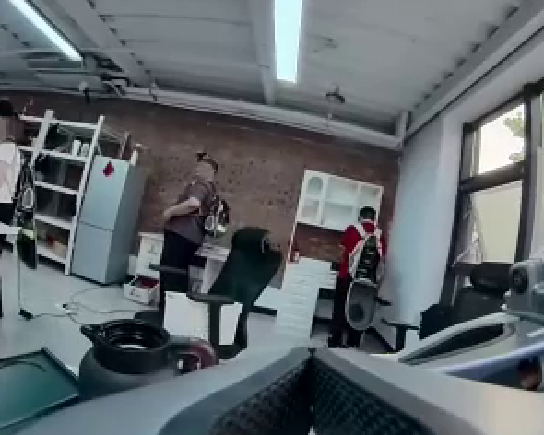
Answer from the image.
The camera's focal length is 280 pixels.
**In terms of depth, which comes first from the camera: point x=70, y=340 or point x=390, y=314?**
The closer one is point x=70, y=340.

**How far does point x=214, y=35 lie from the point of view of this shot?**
Around 2.6 metres.

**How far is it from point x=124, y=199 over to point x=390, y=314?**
Roughly 3.4 metres.

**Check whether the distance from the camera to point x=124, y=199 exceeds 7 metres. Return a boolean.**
false

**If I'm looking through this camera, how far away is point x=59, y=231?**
That's 3.4 metres.

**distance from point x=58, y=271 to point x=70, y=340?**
Roughly 1.8 metres in a straight line.

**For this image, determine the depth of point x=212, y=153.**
The depth is 3.7 metres.

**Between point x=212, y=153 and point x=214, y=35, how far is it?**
It's about 1.5 metres.

